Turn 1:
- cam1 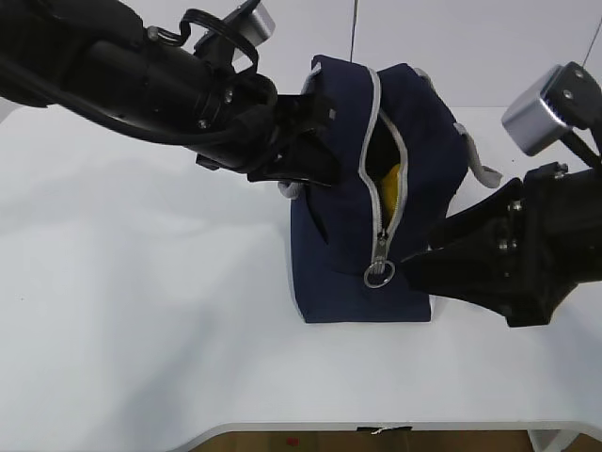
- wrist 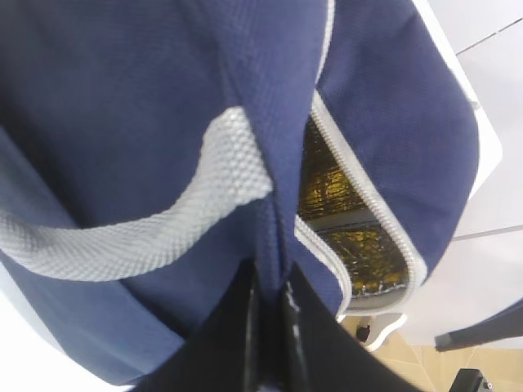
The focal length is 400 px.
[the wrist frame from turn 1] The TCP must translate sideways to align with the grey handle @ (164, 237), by 2.6 cm left.
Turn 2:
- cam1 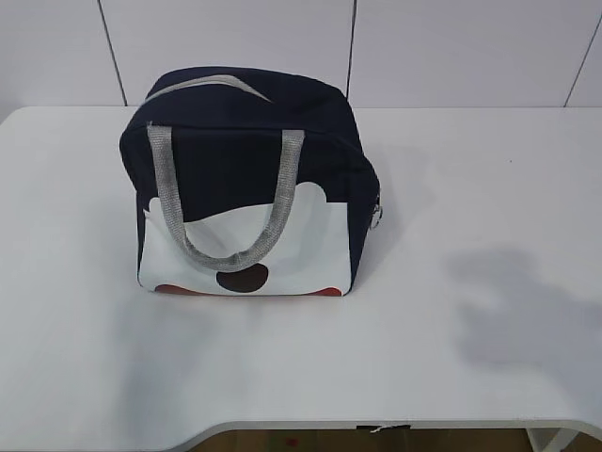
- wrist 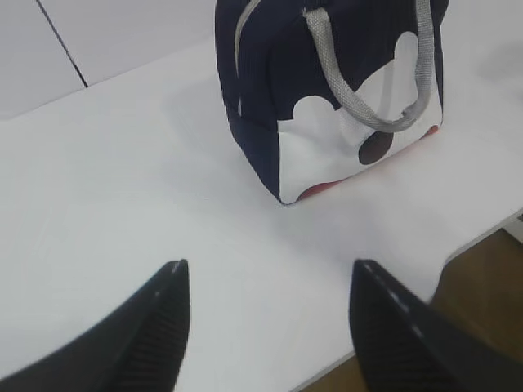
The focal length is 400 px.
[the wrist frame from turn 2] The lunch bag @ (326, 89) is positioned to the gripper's right.
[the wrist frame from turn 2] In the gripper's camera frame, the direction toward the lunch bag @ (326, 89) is up.
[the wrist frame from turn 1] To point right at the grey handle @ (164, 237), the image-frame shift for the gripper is up.
